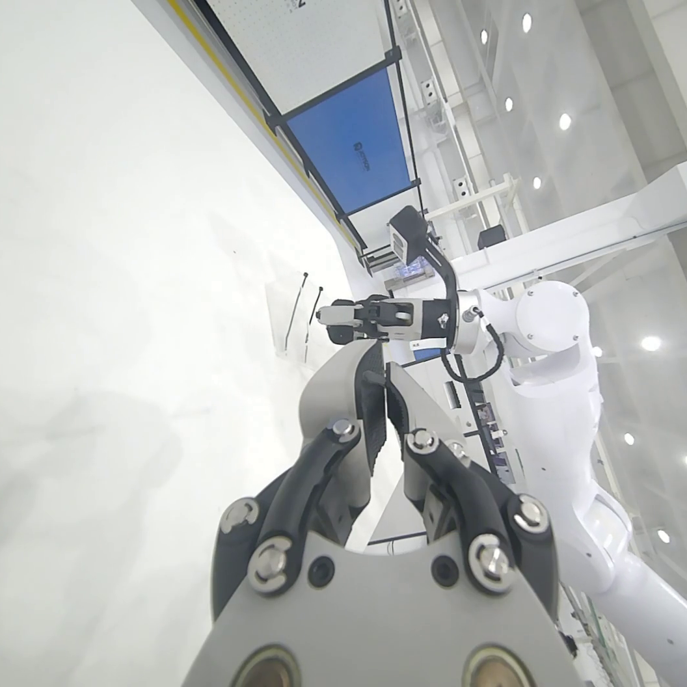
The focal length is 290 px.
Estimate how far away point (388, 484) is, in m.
0.524
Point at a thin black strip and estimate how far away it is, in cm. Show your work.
Pixel: (392, 56)
Edge pixels: (288, 120), (400, 50)
Apparent size = √((400 - 288)² + (120 - 50)²) = 132 px
Physical size ≈ 82.8 cm
Depth = focal length × physical size / apparent size = 290 × 82.8 / 132 = 181.9 cm
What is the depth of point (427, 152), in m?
4.489
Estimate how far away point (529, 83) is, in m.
3.948
